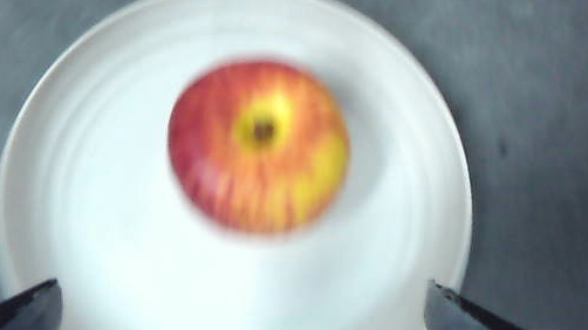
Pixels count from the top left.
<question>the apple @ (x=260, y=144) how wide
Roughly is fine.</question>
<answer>0.07 meters</answer>
